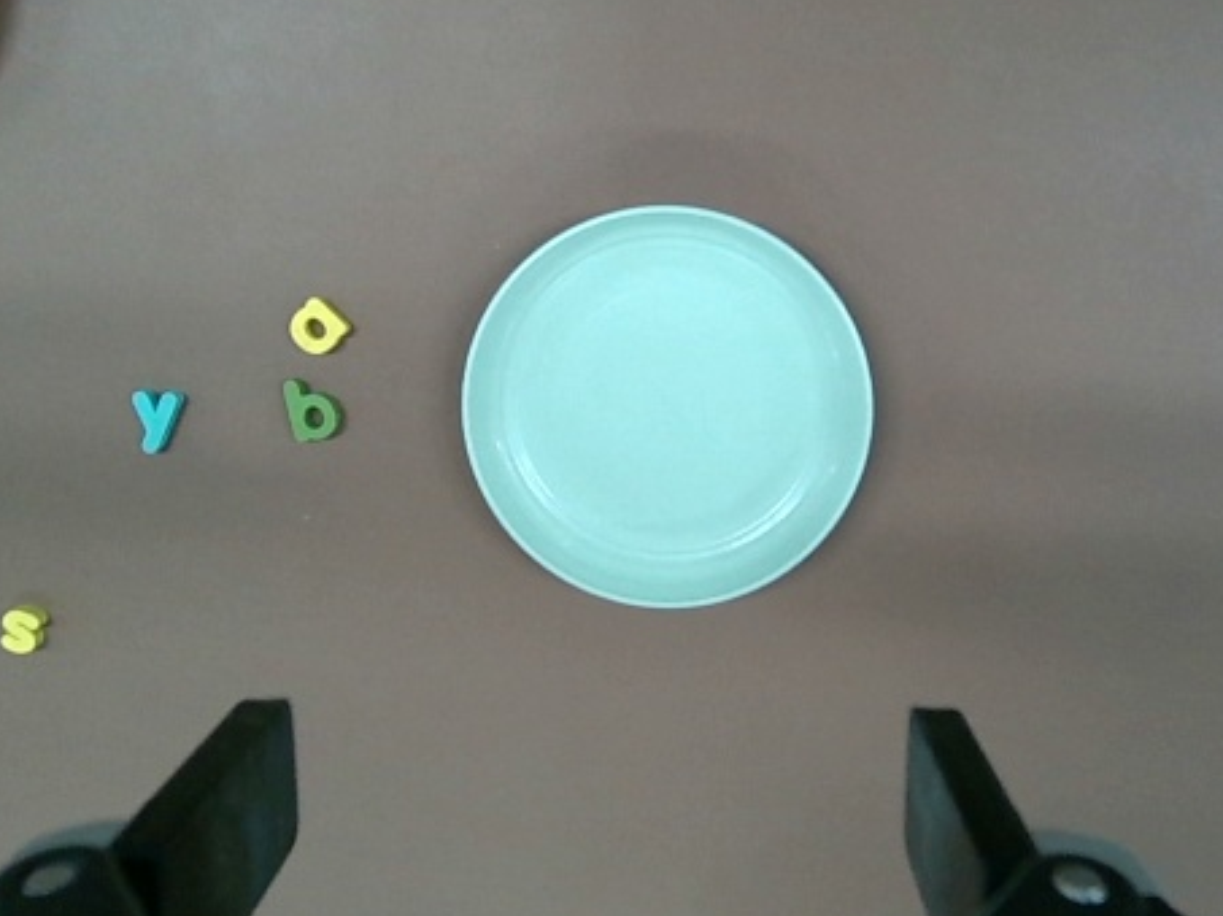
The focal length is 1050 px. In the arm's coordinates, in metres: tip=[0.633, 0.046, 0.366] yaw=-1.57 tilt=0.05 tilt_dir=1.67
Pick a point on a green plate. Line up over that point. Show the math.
Green plate: pixel (668, 403)
Where the gripper would land: (688, 382)
Gap right in the image ~ -0.011 m
Gap up in the image ~ -0.011 m
Image right, in the arm's axes = (cos(yaw), sin(yaw)) = (cos(-1.57), sin(-1.57)) = (0.001, -1.000)
Image up, in the arm's axes = (-sin(yaw), cos(yaw)) = (1.000, 0.001)
Move = gap right * image right + gap up * image up = -0.011 * (0.001, -1.000) + (-0.011) * (1.000, 0.001) = (-0.011, 0.011) m
New position = tip + move = (0.633, 0.046) + (-0.011, 0.011) = (0.622, 0.057) m
Length of the move = sqrt((-0.011)**2 + 0.011**2) = 0.016 m
Lined up to begin with (within 0.02 m)? 0.016 < 0.02, so yes
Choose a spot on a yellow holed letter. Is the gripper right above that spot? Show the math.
Yellow holed letter: pixel (317, 325)
Where the gripper would land: (688, 382)
Gap right in the image ~ -0.191 m
Gap up in the image ~ 0.029 m
Image right, in the arm's axes = (cos(yaw), sin(yaw)) = (cos(-1.57), sin(-1.57)) = (0.001, -1.000)
Image up, in the arm's axes = (-sin(yaw), cos(yaw)) = (1.000, 0.001)
Move = gap right * image right + gap up * image up = -0.191 * (0.001, -1.000) + 0.029 * (1.000, 0.001) = (0.029, 0.191) m
New position = tip + move = (0.633, 0.046) + (0.029, 0.191) = (0.662, 0.237) m
Length of the move = sqrt(0.029**2 + 0.191**2) = 0.193 m
Lined up (within 0.02 m)? 0.193 >= 0.02, so no
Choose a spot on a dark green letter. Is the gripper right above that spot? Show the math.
Dark green letter: pixel (311, 412)
Where the gripper would land: (688, 382)
Gap right in the image ~ -0.196 m
Gap up in the image ~ -0.016 m
Image right, in the arm's axes = (cos(yaw), sin(yaw)) = (cos(-1.57), sin(-1.57)) = (0.001, -1.000)
Image up, in the arm's axes = (-sin(yaw), cos(yaw)) = (1.000, 0.001)
Move = gap right * image right + gap up * image up = -0.196 * (0.001, -1.000) + (-0.016) * (1.000, 0.001) = (-0.016, 0.196) m
New position = tip + move = (0.633, 0.046) + (-0.016, 0.196) = (0.617, 0.242) m
Length of the move = sqrt((-0.016)**2 + 0.196**2) = 0.197 m
Lined up (within 0.02 m)? 0.197 >= 0.02, so no
